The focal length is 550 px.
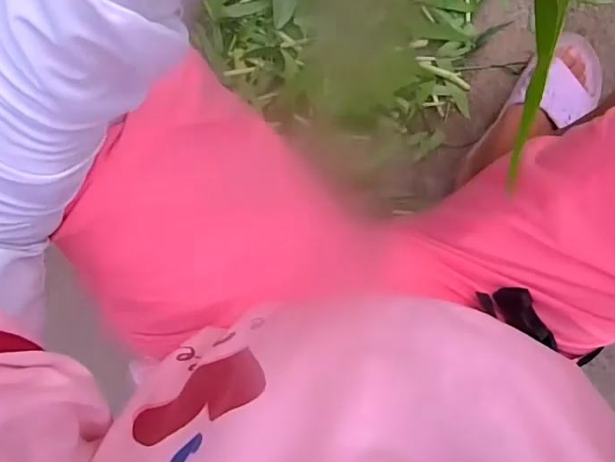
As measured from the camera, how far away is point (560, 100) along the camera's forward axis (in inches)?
21.22

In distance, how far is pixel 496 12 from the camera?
568mm

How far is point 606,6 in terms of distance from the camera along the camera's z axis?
0.557 m

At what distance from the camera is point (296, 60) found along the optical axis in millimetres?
587

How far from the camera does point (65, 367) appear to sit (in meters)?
0.208

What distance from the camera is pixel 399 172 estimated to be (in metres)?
0.631

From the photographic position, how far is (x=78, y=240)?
1.001 feet
